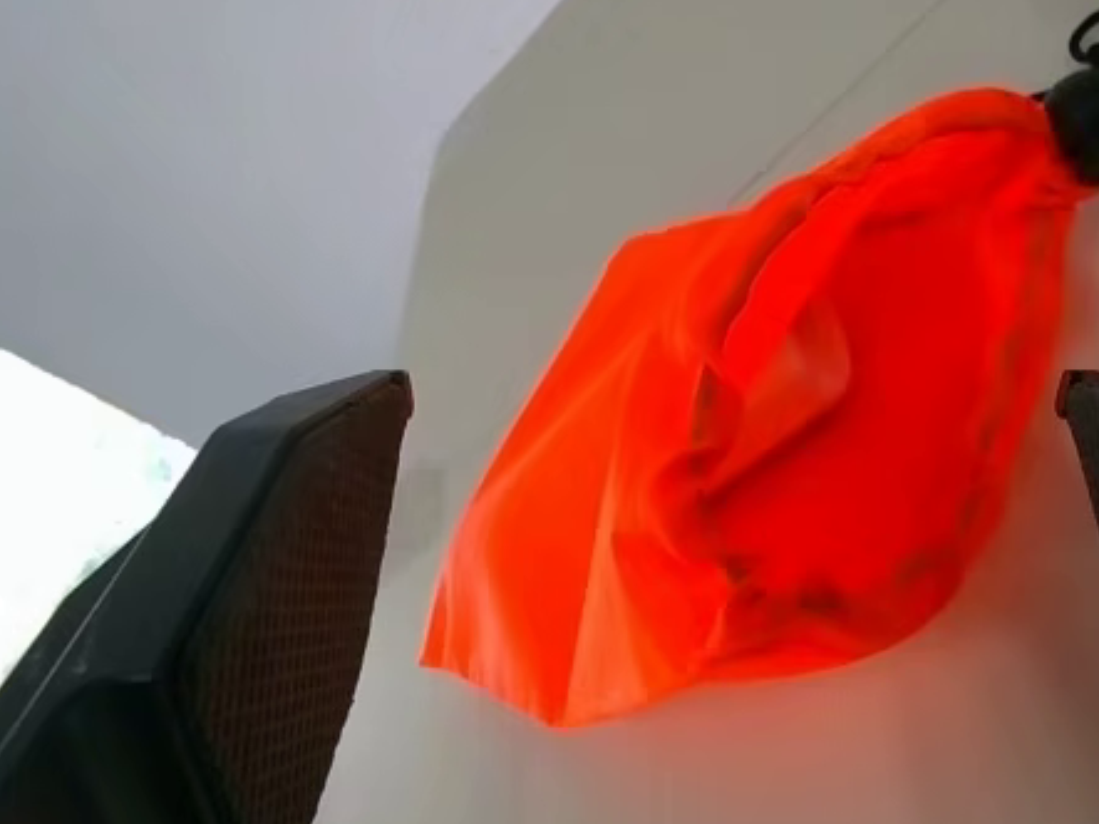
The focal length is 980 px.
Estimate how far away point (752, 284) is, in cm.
15.8
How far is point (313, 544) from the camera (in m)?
0.07
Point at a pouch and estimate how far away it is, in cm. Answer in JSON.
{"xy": [797, 408], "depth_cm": 16.6}
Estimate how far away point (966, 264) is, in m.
0.18
